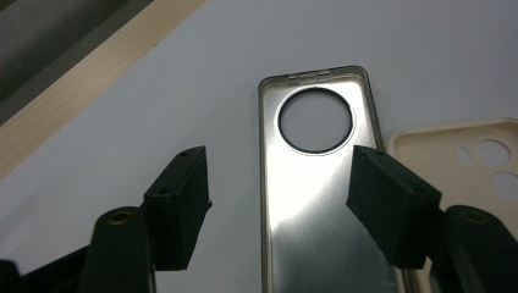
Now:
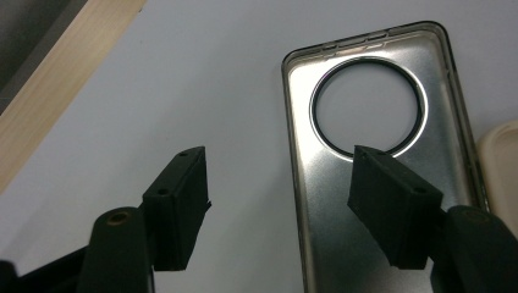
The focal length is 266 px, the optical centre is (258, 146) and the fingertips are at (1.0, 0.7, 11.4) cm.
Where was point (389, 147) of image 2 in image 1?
[329, 148]
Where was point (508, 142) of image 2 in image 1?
[404, 145]
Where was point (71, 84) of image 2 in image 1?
[77, 101]
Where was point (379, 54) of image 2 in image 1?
[326, 86]
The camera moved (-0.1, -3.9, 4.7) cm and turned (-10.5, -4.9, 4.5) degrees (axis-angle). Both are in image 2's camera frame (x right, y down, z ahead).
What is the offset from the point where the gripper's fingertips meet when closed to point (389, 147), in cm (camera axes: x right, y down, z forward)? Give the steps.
Same point in image 1: (329, 148)
Lens distortion: small
Without the rotation = (329, 148) rotated by (10.5, 4.9, -4.5) degrees = (354, 91)
Shift in y = 91 - 147 = -56 px
Pixels from centre = 91 - 146 = -55 px
Depth = (focal length × move down - pixels from centre × move ahead) / shift = (266 × (-3.9) - (-55) × 4.7) / (-56) = (-1037.4 - (-258.5)) / (-56) = -778.9 / (-56) = 13.9 cm
Right of the camera = (x - centre x) × depth / focal length = (389 - 258) × 13.9 / 266 = 6.8 cm
Down from the camera = (y - centre y) × depth / focal length = (147 - 146) × 13.9 / 266 = 0.1 cm
Offset = (right, down, depth) - fingertips = (6.8, 0.1, 13.9) - (1.0, 0.7, 11.4) = (5.8, -0.6, 2.5) cm
Would closing now pinch that exact spot? no
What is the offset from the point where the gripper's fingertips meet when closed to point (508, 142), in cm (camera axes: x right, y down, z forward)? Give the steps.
Same point in image 1: (404, 145)
Lens distortion: small
Without the rotation = (404, 145) rotated by (10.5, 4.9, -4.5) degrees = (436, 81)
Shift in x = 436 - 508 = -72 px
Pixels from centre = 436 - 258 = 178 px
Depth = (focal length × move right - pixels from centre × move ahead) / shift = (266 × (-0.1) - 178 × 4.7) / (-72) = (-26.6 - 836.6) / (-72) = -863.2 / (-72) = 12.0 cm
Right of the camera = (x - centre x) × depth / focal length = (508 - 258) × 12.0 / 266 = 11.3 cm
Down from the camera = (y - centre y) × depth / focal length = (142 - 146) × 12.0 / 266 = -0.2 cm
Offset = (right, down, depth) - fingertips = (11.3, -0.2, 12.0) - (1.0, 0.7, 11.4) = (10.3, -0.9, 0.6) cm
Would closing now pinch that exact spot? no
